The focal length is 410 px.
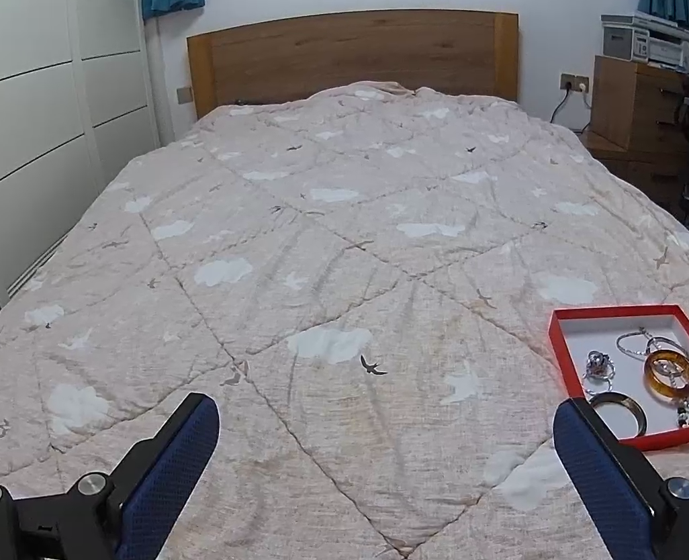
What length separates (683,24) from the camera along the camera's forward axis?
128.1cm

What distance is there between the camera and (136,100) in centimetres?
171.1

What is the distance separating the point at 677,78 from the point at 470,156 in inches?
49.77

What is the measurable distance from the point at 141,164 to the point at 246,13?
3.266 ft

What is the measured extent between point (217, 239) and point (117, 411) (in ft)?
1.383

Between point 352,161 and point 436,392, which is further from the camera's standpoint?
point 352,161

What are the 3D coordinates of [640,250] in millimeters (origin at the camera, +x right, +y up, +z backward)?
(543, 55, -618)

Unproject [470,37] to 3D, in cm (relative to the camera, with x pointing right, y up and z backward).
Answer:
(55.6, 112.4, -160.8)

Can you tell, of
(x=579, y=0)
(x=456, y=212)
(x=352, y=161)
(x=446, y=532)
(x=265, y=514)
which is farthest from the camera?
(x=579, y=0)

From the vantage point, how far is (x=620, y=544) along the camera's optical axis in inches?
2.26

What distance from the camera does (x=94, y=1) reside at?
1190 millimetres

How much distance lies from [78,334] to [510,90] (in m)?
1.947

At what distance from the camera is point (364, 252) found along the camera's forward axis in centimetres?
69.9

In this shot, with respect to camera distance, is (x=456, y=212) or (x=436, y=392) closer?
(x=436, y=392)

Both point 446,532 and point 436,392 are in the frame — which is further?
point 436,392

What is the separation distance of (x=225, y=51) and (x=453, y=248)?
1.654 meters

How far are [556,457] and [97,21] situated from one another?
6.572 feet

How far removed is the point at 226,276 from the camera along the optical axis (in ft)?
2.174

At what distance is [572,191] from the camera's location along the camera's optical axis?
2.873 feet

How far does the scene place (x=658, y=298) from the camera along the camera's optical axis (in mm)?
504

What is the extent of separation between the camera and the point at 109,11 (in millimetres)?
1326

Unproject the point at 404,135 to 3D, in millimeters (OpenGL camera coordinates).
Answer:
(188, 468, -1268)

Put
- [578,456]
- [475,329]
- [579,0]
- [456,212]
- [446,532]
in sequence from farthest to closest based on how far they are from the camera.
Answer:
1. [579,0]
2. [456,212]
3. [475,329]
4. [446,532]
5. [578,456]
